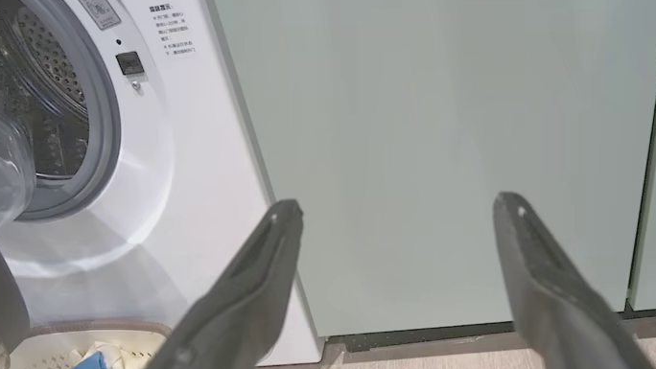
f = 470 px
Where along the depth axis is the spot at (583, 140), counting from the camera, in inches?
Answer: 18.0 inches
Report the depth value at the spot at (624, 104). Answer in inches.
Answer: 16.9 inches
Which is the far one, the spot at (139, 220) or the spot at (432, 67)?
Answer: the spot at (139, 220)
